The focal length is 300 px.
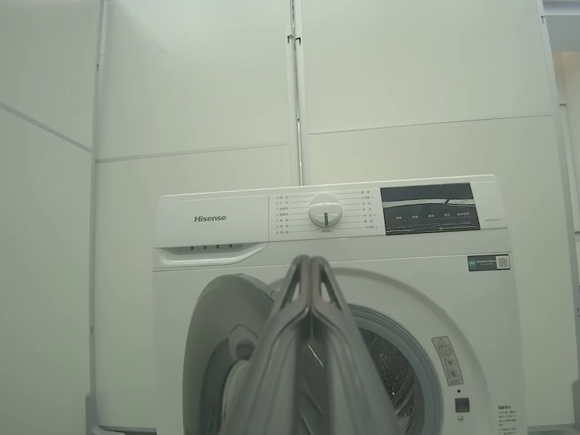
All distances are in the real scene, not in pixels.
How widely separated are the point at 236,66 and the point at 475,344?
42.23 inches

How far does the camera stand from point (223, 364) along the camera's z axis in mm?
403

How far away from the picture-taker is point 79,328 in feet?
3.125

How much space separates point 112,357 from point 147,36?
1.146 m

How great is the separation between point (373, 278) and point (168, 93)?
3.318 feet

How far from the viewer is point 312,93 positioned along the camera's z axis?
1.018 m

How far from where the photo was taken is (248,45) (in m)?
1.066

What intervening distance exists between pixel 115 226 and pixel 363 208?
922 millimetres

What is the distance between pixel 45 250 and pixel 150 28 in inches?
33.88

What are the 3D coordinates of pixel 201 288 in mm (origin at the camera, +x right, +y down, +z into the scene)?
(-125, 101, 421)

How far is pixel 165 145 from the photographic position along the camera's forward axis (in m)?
1.057

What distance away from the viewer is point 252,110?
1.031m

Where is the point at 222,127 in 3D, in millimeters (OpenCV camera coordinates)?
(-230, -308, 1037)

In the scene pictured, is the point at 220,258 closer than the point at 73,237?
Yes

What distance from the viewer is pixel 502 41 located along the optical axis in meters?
0.960

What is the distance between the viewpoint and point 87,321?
98.7 cm

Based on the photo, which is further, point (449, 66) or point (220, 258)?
point (449, 66)

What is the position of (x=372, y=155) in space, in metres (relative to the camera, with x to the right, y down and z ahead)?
(0.272, -0.203, 0.968)

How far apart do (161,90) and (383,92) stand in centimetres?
77.9

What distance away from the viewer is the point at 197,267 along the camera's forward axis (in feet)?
1.399

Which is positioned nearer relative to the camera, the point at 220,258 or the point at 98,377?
the point at 220,258
